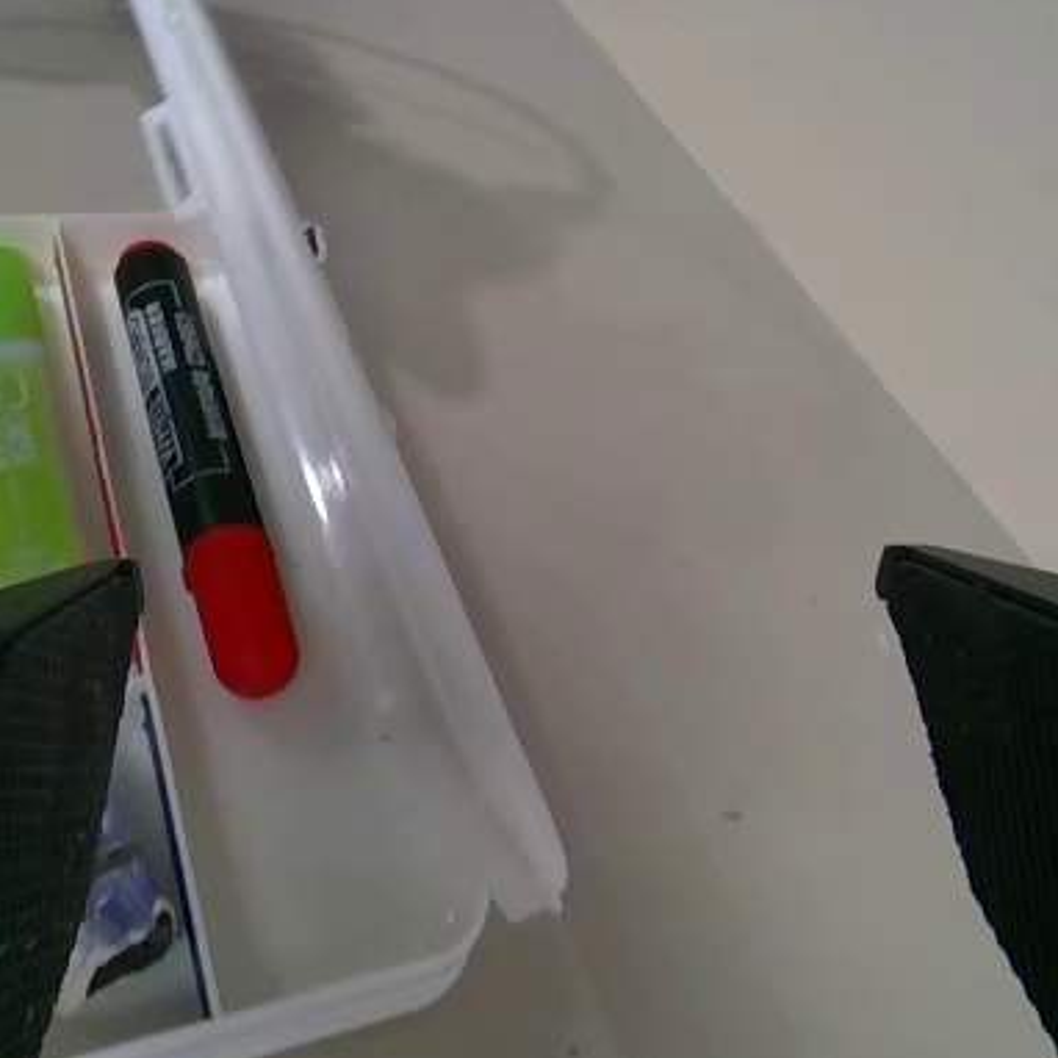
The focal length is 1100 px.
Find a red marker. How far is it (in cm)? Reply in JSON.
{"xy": [228, 566], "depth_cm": 21.2}
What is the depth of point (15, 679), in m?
0.073
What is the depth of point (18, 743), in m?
0.073
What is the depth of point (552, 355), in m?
0.293
